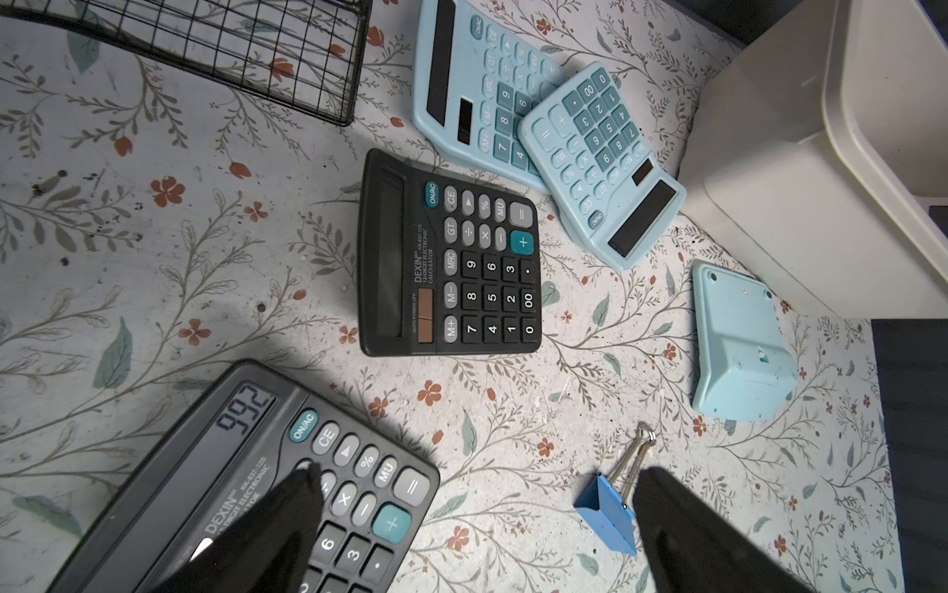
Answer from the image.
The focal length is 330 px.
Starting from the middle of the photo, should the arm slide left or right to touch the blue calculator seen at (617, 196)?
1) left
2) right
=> 2
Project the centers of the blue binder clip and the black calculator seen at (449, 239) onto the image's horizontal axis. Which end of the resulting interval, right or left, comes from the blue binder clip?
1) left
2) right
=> 2
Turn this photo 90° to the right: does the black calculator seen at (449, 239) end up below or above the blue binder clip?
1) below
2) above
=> 2
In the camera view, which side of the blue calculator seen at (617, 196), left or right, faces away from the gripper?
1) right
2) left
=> 1
